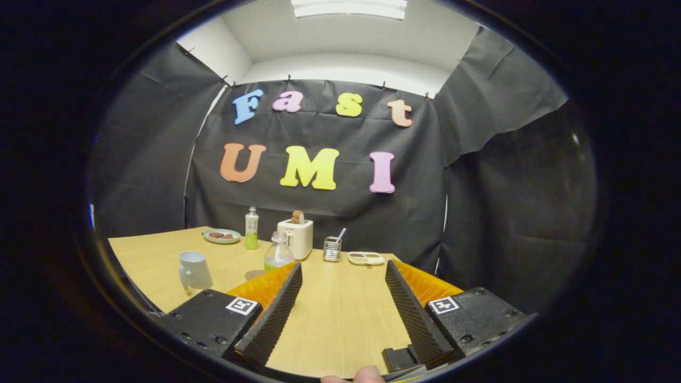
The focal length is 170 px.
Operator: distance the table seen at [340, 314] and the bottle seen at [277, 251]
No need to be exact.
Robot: It's about 0.21 m.
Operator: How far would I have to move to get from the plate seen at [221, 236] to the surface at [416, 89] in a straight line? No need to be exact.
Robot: It's about 1.83 m.
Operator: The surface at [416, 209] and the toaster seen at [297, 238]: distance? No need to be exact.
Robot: I get 0.70 m.
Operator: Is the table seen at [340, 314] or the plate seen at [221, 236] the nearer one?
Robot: the table
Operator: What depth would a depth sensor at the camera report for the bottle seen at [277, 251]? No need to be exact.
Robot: Looks like 0.30 m.
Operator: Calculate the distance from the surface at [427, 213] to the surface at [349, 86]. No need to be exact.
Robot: The distance is about 1.19 m.
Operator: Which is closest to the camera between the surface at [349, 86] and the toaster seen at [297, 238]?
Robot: The toaster seen at [297, 238].
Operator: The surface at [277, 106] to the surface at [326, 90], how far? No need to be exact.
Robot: Approximately 0.39 m.
